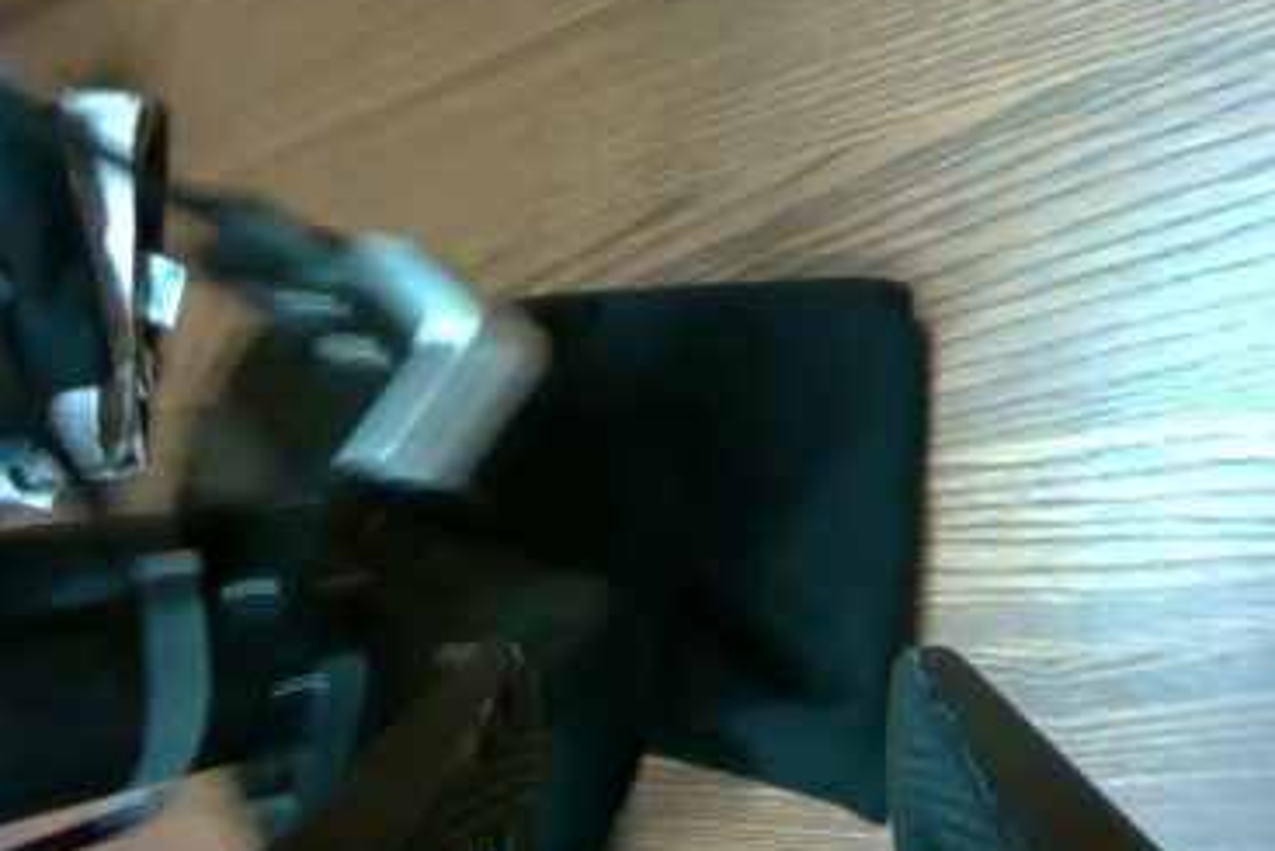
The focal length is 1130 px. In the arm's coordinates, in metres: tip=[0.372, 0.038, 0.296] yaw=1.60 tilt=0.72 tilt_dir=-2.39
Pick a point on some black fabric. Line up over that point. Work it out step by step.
Black fabric: at (706, 463)
Spot straight below the gripper: (1194, 474)
Offset right in the picture ~ -0.177 m
Offset up in the picture ~ -0.002 m
Picture right, in the arm's axes = (cos(yaw), sin(yaw)) = (cos(1.60), sin(1.60)) = (-0.029, 1.000)
Picture up, in the arm's axes = (-sin(yaw), cos(yaw)) = (-1.000, -0.029)
Move = offset right * picture right + offset up * picture up = -0.177 * (-0.029, 1.000) + (-0.002) * (-1.000, -0.029) = (0.007, -0.177) m
Target = tip + move = (0.372, 0.038) + (0.007, -0.177) = (0.379, -0.139) m
Distance to move = sqrt(0.007**2 + (-0.177)**2) = 0.177 m
Lined up before moving (within 0.02 m)? 0.177 >= 0.02, so no
